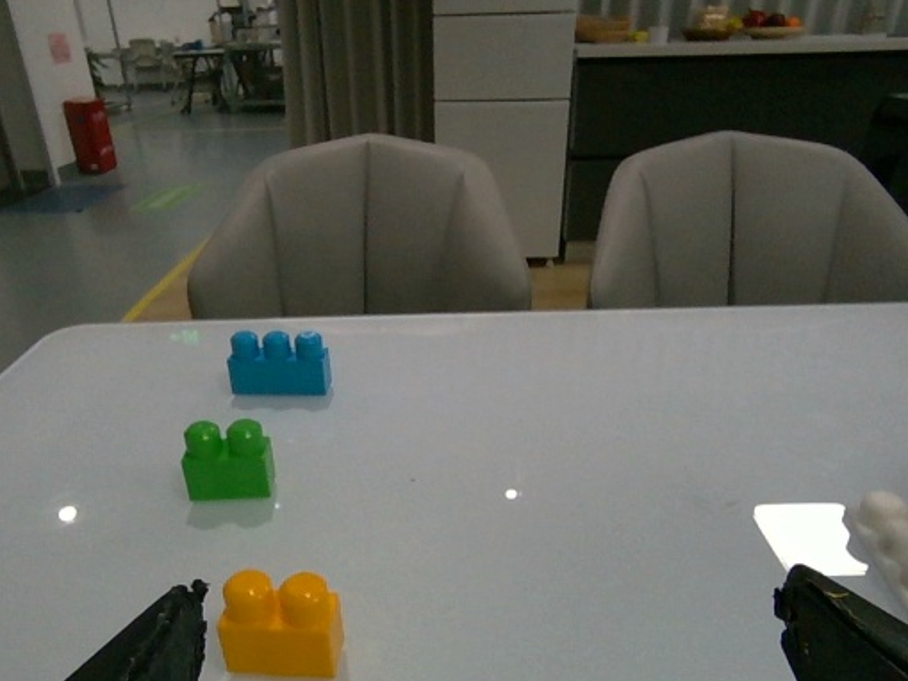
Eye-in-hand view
I'm aiming for the yellow block: left or right from here? Use a full sentence.
Answer: From the hand's current position, the yellow block is to the left.
How far does the hand have to reach forward to get level with the yellow block? Use cm. A rough figure will do. Use a full sentence.
Answer: The forward offset of the yellow block from the gripper's fingertips along the tool axis is 20 cm.
Where is the yellow block vertically relative to where my hand is pointing, in the wrist camera image? Use cm. A rough figure will do. Use a full sentence.
Answer: In the gripper frame, the vertical correction needed to align with the yellow block is 22 cm down.
